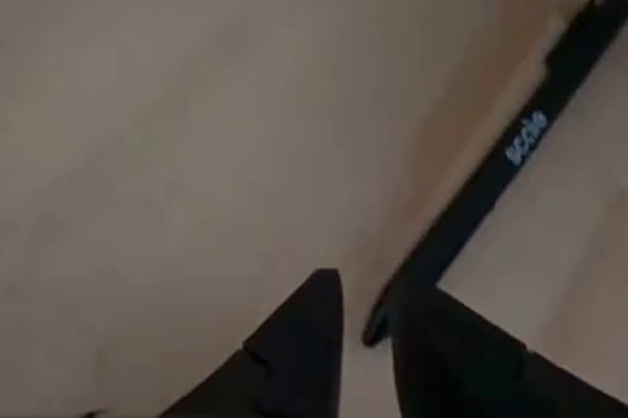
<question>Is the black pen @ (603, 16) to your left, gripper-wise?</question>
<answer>no</answer>
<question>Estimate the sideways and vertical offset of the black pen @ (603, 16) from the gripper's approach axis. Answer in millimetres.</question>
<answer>right: 82 mm, up: 41 mm</answer>
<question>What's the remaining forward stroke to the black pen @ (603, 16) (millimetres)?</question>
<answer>109 mm</answer>
